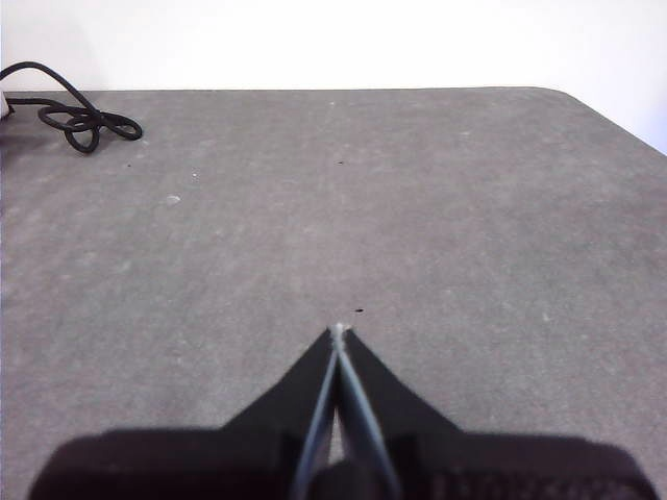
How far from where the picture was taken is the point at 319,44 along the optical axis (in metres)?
0.700

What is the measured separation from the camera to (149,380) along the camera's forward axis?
26.3cm

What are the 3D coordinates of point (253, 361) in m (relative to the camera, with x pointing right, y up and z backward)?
(-0.052, -0.067, -0.276)

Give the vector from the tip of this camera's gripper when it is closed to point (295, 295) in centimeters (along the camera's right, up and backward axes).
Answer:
(-3.2, -0.7, -19.2)

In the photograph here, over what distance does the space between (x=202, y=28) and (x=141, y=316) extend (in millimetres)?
522

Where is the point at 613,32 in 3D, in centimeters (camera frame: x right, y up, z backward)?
(41.0, 32.7, -71.1)

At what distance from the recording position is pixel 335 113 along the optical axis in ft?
2.118

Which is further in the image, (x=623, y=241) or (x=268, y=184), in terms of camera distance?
(x=268, y=184)

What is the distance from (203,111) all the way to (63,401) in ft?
1.555

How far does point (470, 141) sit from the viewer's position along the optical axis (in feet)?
1.859

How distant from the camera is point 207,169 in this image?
49.0cm

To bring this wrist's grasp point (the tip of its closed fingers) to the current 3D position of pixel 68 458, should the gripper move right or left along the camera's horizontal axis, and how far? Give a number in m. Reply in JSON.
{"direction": "left", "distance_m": 0.031}

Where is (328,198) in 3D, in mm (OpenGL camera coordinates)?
(-12, 47, -442)

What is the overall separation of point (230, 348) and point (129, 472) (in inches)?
9.41

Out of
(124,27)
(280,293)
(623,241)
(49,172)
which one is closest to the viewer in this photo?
(280,293)

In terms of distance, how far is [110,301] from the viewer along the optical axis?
316 mm

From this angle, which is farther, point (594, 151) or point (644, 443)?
point (594, 151)

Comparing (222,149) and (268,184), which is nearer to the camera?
(268,184)

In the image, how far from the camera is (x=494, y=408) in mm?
252

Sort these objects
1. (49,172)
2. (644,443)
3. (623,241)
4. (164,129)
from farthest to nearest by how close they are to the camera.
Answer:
(164,129) > (49,172) > (623,241) > (644,443)

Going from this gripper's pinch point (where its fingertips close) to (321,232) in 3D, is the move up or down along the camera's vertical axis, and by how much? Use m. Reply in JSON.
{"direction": "up", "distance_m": 0.039}

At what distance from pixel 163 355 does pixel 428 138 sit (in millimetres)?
412

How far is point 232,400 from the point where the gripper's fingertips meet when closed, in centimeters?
14.4

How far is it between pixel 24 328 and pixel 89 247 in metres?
0.089

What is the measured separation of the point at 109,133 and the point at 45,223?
0.676 ft

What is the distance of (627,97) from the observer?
772 mm

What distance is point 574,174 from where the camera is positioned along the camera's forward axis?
1.611ft
